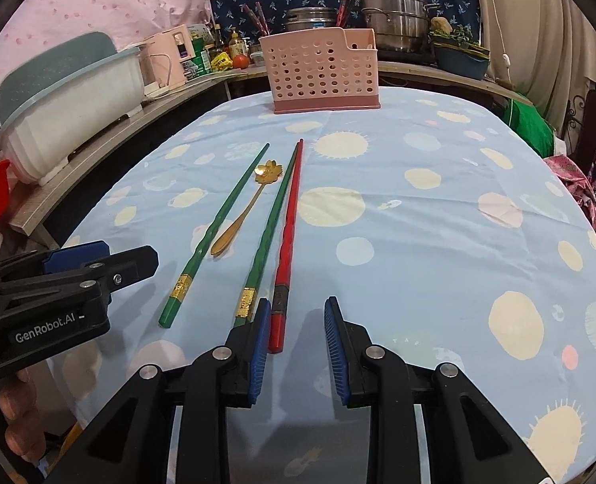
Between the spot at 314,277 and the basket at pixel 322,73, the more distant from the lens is the basket at pixel 322,73.
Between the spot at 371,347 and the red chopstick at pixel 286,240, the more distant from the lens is the red chopstick at pixel 286,240.
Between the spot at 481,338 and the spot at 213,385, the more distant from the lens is the spot at 481,338.
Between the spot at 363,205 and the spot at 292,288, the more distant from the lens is the spot at 363,205.
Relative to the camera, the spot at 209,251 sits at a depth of 17.6 cm.
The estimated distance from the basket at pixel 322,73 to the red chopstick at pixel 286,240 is 31.1 cm.
